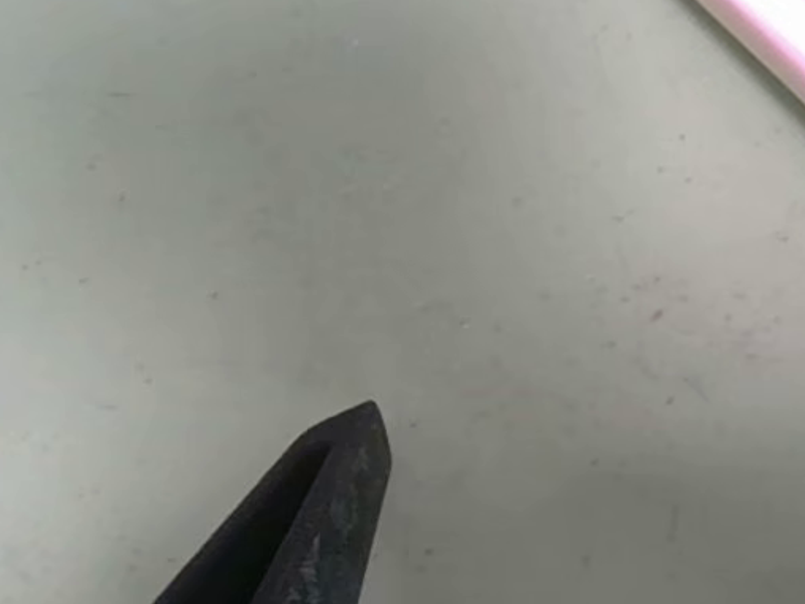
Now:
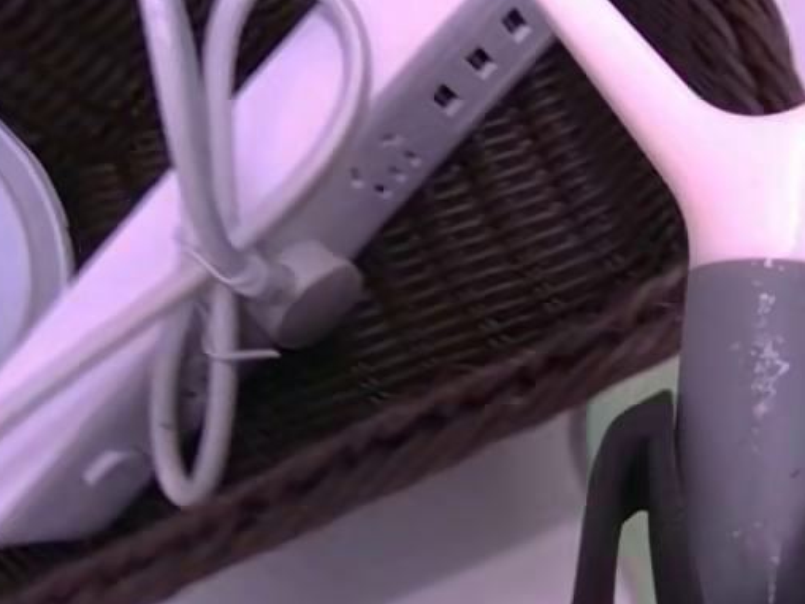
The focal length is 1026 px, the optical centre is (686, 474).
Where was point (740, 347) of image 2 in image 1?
moved
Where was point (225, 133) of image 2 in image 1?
out of view
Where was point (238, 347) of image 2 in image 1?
out of view
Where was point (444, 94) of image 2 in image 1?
out of view
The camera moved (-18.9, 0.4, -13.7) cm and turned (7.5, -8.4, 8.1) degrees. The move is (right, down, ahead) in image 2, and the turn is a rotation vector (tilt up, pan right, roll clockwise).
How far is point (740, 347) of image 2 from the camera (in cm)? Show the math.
Same point in image 1: it moved, so can't triangulate
Depth ≈ 11.8 cm
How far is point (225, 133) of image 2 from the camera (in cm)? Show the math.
Same point in image 1: out of view, so can't triangulate
Depth ≈ 24.2 cm
